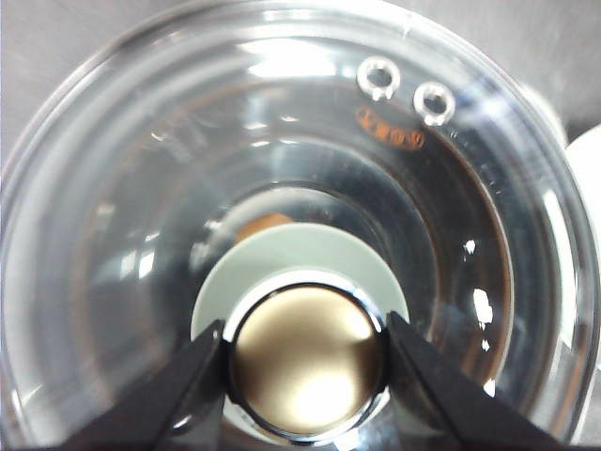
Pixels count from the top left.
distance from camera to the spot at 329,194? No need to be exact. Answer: roughly 11 in
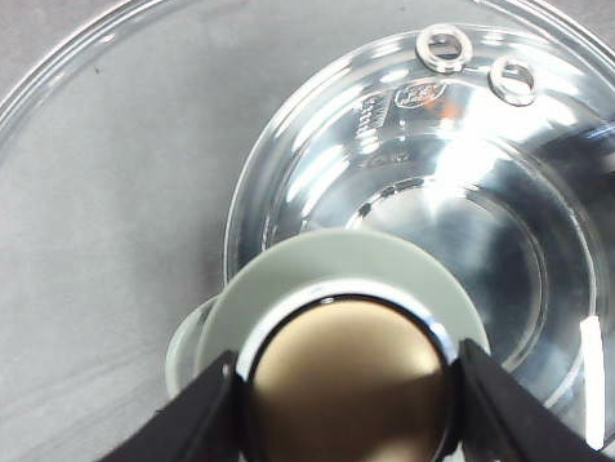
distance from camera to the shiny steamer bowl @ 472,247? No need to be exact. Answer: roughly 15 in
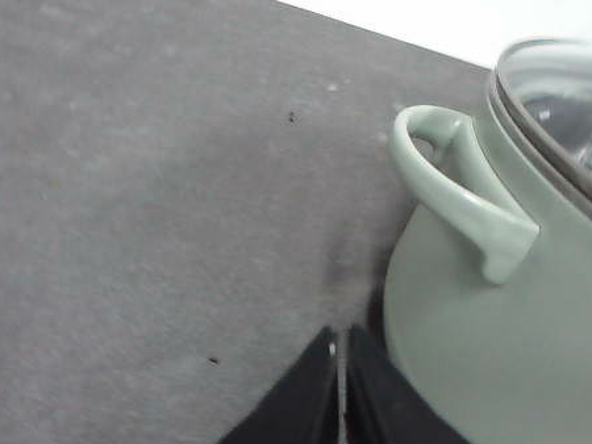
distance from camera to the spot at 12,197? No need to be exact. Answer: roughly 13 in
